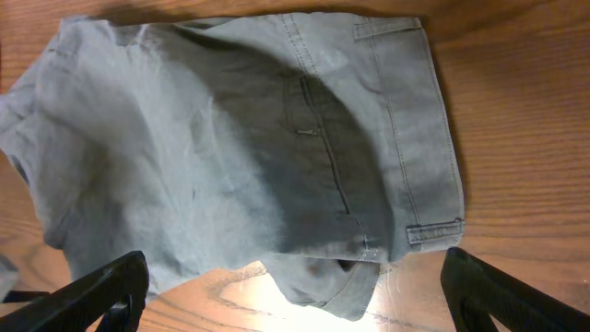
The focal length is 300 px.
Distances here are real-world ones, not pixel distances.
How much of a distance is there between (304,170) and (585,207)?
0.20m

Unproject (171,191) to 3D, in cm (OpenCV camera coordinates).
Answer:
(-10.3, 2.3, 25.5)

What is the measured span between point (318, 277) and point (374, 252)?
3.9cm

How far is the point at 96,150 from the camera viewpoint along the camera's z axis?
0.33 metres

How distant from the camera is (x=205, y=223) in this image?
19.4 cm

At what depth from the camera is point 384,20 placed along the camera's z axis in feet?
0.75

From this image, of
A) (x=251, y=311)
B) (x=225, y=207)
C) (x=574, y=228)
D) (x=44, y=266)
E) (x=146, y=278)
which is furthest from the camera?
(x=44, y=266)

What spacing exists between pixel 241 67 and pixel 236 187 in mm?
129

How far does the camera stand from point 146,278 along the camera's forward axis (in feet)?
0.32

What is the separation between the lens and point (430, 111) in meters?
0.22

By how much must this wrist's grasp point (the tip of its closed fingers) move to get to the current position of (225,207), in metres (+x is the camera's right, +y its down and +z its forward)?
(-0.038, -0.010, 0.080)

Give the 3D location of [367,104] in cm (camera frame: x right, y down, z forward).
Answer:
(5.9, -4.7, 23.5)

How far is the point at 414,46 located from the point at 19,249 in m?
0.56

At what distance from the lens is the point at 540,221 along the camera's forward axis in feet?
0.72

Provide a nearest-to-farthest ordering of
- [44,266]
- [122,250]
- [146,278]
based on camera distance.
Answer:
[146,278], [122,250], [44,266]

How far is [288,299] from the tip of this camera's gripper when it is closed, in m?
0.12

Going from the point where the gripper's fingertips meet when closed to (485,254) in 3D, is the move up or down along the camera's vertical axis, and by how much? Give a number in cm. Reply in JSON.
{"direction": "down", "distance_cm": 3.6}

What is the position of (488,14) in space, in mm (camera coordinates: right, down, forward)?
(147, -113, 223)

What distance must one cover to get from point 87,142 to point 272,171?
0.876ft

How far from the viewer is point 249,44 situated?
0.876ft

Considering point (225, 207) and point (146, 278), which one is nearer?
point (146, 278)

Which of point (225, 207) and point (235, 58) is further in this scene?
point (235, 58)

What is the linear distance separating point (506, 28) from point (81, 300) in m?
0.29

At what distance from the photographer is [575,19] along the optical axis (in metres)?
0.21

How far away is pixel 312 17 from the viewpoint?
9.53 inches

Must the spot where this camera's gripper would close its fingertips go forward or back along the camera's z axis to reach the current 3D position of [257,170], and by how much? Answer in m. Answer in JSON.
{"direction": "forward", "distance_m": 0.077}

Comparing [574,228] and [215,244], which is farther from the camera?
[574,228]
